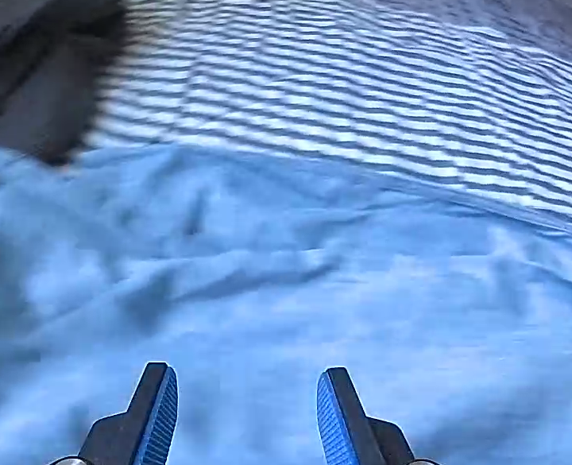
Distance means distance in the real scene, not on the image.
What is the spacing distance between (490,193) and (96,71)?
0.381m

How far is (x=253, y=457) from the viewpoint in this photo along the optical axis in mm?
253

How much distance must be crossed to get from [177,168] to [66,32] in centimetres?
18.0

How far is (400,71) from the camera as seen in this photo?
21.50 inches

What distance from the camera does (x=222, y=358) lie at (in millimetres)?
285

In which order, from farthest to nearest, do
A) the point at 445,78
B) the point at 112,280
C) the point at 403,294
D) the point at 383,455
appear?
the point at 445,78 > the point at 403,294 > the point at 112,280 > the point at 383,455

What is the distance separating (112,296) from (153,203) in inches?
3.26

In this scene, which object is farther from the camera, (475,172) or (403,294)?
(475,172)

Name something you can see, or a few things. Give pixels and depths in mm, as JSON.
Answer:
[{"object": "striped bed", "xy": [325, 41], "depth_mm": 555}]

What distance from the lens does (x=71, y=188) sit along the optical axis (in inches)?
11.57

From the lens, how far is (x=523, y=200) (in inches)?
17.34

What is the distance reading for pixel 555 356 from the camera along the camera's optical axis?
0.332 meters

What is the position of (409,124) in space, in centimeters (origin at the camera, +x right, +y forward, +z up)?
(12.5, 48.1, 10.9)

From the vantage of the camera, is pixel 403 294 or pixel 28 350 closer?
pixel 28 350

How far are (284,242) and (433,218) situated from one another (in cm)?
13.4

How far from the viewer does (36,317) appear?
0.232 m

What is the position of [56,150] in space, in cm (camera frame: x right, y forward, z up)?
(-17.4, 34.5, 6.4)

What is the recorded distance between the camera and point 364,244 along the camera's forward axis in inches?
14.36
